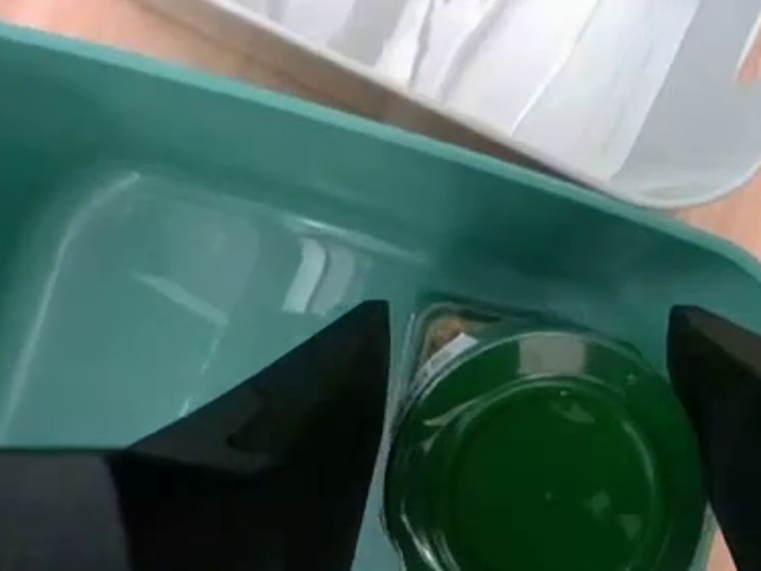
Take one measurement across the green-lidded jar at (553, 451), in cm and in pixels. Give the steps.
Real size ≈ 4.4 cm
Edge pixels: (393, 451), (697, 451)
Size in the image = 697 − 393 = 304 px
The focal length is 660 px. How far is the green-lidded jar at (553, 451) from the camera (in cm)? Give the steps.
Distance = focal length × real size / size in the image = 660 × 4.4 / 304 = 9.6 cm
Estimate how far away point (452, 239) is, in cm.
18.0
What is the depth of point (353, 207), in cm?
17.8
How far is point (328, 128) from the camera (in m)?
0.12
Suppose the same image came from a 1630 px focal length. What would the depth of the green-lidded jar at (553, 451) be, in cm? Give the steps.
Distance = focal length × real size / size in the image = 1630 × 4.4 / 304 = 23.6 cm
